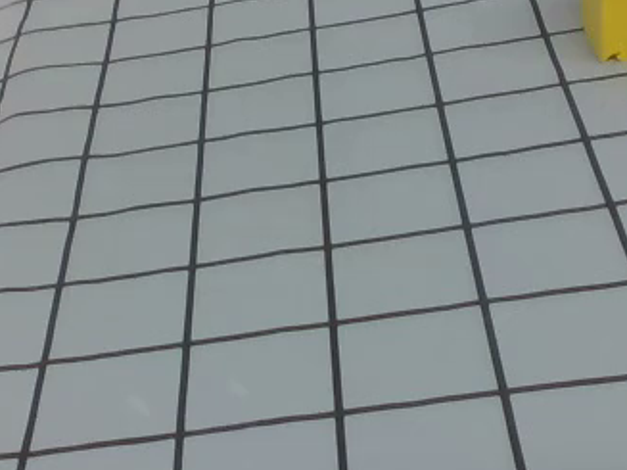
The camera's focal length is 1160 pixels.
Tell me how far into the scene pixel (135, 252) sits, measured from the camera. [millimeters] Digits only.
423
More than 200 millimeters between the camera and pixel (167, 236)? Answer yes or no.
Yes.
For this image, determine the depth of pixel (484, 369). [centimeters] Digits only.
34.9
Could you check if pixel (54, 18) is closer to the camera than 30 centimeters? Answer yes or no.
No.
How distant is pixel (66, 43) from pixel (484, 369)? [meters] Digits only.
0.305
